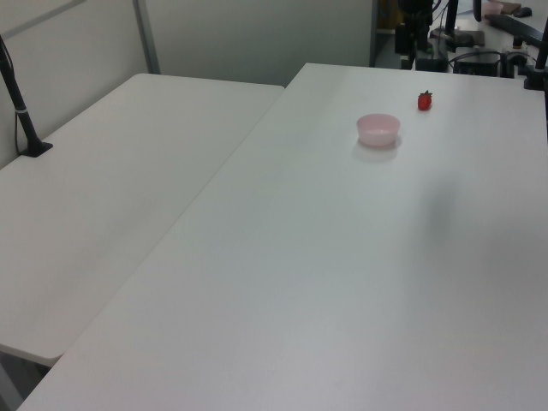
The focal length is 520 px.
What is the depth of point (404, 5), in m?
1.011
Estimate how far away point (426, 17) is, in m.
1.055
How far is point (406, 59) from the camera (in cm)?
105.8
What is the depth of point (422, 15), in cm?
105.1
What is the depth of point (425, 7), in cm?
100.5
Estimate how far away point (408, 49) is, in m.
1.027
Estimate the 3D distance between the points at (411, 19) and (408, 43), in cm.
4.7
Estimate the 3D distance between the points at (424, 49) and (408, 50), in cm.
12.3
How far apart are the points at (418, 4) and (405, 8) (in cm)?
2.5
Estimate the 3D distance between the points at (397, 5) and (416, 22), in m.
0.051
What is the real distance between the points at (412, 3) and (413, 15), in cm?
2.7
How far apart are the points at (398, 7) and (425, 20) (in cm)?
6.9
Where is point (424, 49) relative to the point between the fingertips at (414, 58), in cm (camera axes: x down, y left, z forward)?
-2.7, -2.6, 2.2
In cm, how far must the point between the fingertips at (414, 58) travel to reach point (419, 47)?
4.3
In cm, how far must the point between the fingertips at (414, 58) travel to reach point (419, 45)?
4.4
